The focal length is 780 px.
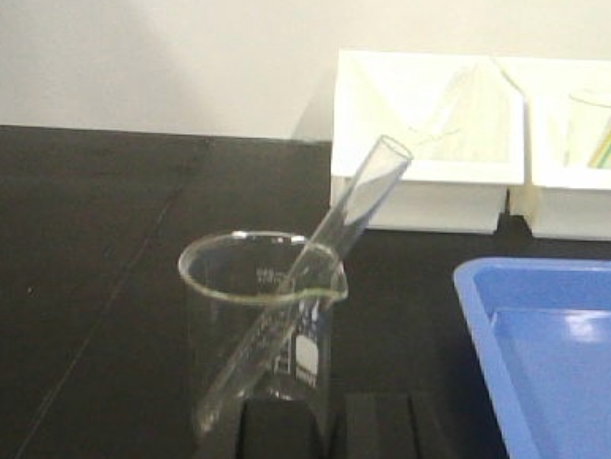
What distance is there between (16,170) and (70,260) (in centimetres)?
22.7

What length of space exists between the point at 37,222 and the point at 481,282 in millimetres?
368

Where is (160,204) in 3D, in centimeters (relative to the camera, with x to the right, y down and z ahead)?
(-12.8, -2.2, 69.5)

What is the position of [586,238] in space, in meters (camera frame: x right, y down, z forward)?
(0.232, 0.007, 0.637)

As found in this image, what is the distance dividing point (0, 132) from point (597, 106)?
63.2 centimetres

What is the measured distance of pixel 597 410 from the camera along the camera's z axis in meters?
0.418

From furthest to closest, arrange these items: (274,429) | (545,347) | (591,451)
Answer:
(545,347)
(591,451)
(274,429)

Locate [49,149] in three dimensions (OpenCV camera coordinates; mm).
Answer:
(-268, -84, 832)

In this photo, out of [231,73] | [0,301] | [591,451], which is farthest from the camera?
[231,73]

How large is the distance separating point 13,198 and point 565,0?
58.5cm

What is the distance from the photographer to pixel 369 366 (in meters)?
0.454

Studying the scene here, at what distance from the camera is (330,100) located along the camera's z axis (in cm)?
87.7

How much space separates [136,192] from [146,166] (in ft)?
0.245

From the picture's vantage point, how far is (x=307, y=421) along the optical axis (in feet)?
0.341

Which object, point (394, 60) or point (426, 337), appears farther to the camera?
point (394, 60)

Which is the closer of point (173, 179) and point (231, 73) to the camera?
point (173, 179)

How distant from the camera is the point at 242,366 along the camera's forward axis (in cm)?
37.0

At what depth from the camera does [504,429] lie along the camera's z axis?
352 mm

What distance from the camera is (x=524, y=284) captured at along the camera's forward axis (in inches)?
20.30

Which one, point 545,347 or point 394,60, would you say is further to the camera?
point 394,60

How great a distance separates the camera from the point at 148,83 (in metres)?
0.886

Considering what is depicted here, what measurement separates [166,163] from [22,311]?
0.316 metres

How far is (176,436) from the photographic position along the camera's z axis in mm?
395
